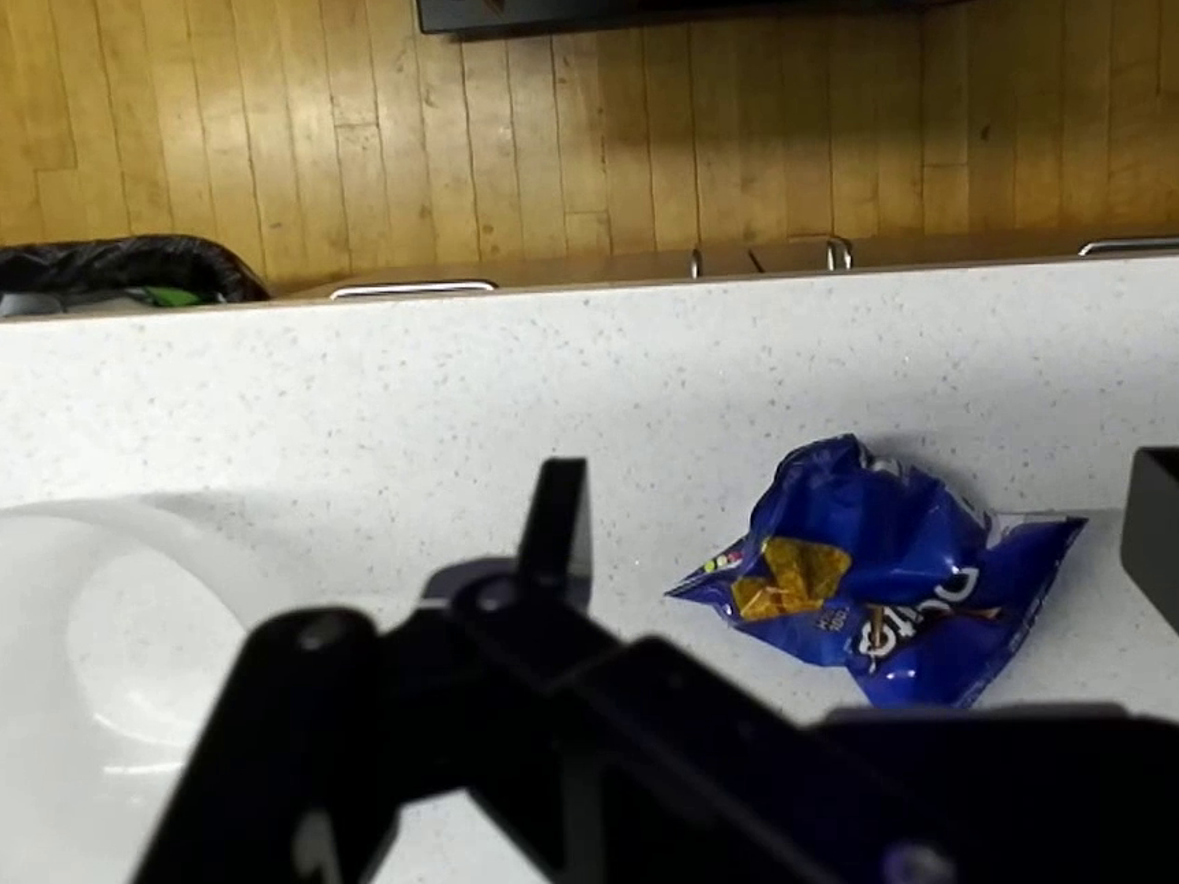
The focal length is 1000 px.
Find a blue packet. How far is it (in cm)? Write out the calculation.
Location: (881, 583)
Edges: (761, 497), (1026, 636)
Size in the image = √((1026 − 761)² + (636 − 497)²) = 299 px
Physical size ≈ 12.9 cm
Distance = focal length × physical size / size in the image = 1000 × 12.9 / 299 = 43.1 cm
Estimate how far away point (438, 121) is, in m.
1.311
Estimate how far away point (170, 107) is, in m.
1.316
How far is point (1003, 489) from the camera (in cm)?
47.1
